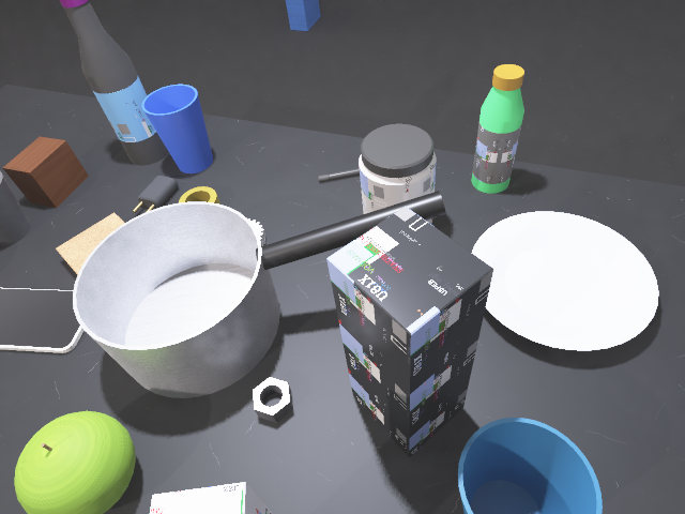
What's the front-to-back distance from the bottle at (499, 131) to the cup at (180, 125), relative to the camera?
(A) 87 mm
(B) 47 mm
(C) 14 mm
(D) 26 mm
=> A
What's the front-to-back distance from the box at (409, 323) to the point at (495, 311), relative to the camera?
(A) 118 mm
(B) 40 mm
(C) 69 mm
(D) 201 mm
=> D
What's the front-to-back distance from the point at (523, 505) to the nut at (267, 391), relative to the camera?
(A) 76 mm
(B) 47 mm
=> A
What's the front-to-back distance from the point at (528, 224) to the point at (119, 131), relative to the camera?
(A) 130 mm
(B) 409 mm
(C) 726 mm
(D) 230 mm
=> A
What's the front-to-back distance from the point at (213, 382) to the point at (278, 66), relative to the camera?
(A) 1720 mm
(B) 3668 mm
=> A
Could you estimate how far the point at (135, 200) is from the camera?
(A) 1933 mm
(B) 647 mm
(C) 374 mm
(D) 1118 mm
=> B
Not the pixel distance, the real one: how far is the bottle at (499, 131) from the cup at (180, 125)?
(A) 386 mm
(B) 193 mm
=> A
